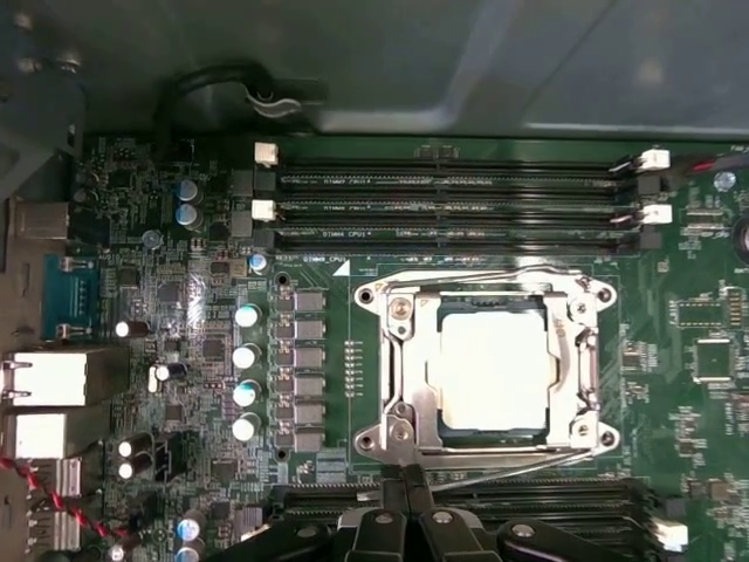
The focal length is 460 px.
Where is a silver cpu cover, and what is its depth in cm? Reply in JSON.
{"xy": [510, 371], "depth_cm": 17.1}
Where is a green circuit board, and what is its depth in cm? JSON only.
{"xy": [672, 354], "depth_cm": 18.2}
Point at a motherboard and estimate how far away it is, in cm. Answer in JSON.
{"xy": [510, 316], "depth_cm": 17.1}
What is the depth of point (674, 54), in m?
0.128
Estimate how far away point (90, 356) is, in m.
0.148
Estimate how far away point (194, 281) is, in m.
0.176
